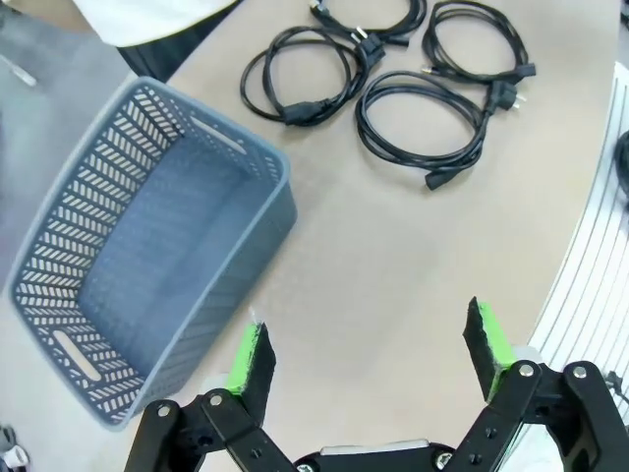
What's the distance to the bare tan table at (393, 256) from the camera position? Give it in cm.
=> Estimated at 39.2 cm.
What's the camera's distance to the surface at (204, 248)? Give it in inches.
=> 16.3 in from the camera.
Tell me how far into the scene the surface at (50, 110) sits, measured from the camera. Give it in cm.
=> Approximately 164.3 cm.
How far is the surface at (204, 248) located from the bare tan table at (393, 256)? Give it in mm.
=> I'd say 220 mm.
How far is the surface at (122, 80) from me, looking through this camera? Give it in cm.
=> 159.8 cm, roughly.
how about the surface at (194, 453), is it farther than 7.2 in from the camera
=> nope
